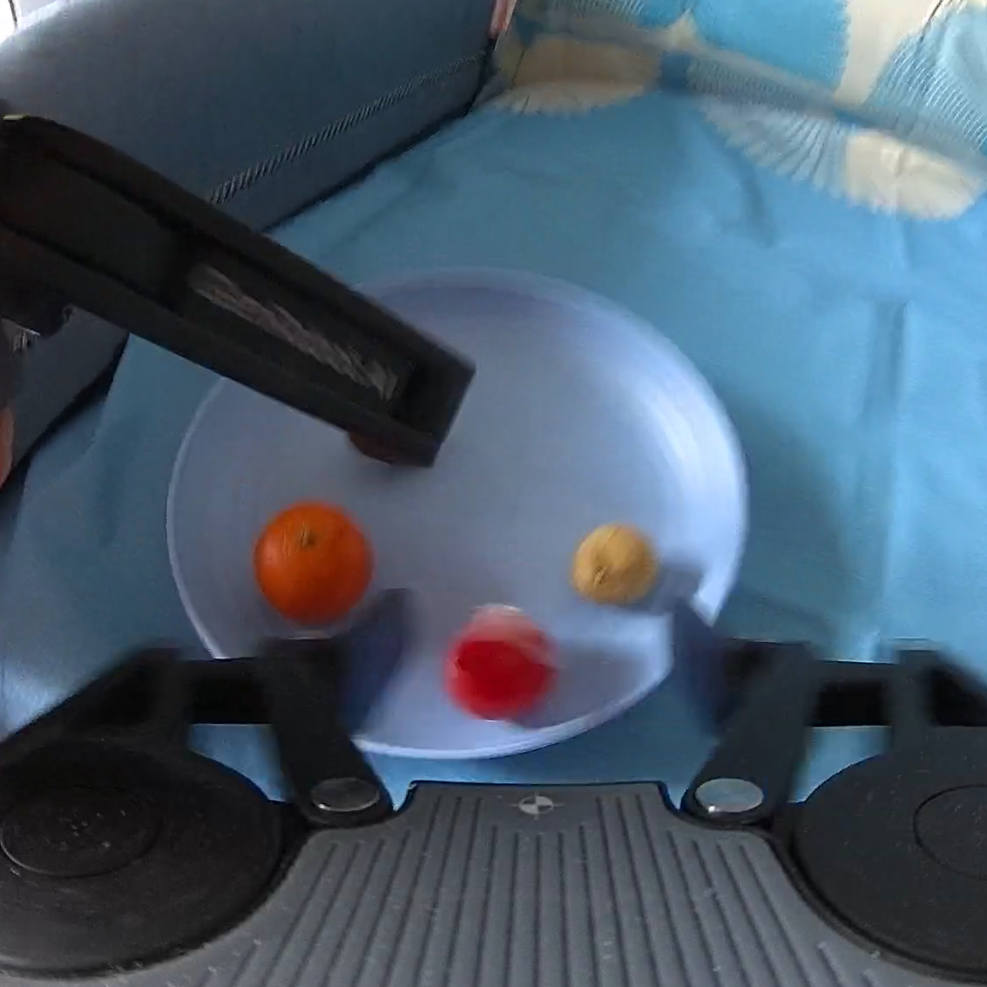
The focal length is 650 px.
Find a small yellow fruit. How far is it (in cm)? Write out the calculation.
Location: (615, 563)
Opposite edges: (572, 564), (659, 564)
Apparent size = 659 - 572 = 87 px
Real size ~ 2.7 cm
Distance = focal length * real size / apparent size = 650 * 2.7 / 87 = 20.2 cm
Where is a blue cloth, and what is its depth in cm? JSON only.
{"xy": [944, 422], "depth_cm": 27.2}
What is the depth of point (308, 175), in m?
0.360
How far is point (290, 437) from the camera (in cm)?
23.5
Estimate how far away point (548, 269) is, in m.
0.325
